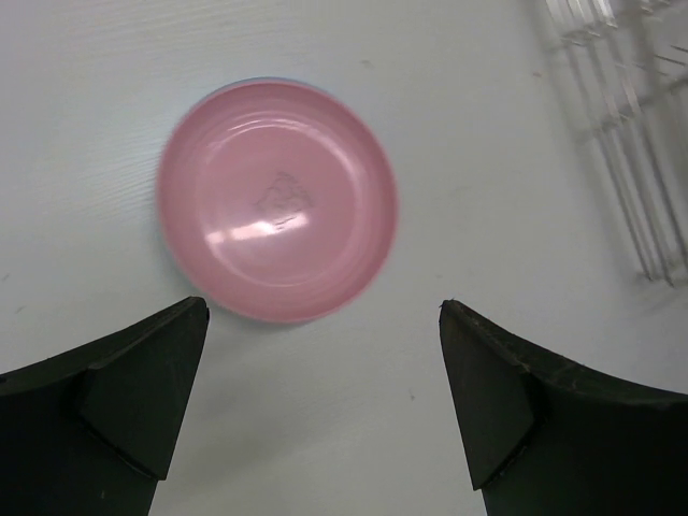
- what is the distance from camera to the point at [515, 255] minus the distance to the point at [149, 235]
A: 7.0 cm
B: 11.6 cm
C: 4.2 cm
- B
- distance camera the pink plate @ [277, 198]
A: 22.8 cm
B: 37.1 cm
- B
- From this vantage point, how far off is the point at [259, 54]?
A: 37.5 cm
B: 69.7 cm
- A
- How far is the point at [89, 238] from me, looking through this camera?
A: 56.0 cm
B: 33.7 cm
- B
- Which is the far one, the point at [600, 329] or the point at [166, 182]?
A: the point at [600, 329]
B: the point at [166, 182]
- A
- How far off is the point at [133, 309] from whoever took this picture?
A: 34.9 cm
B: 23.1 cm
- A
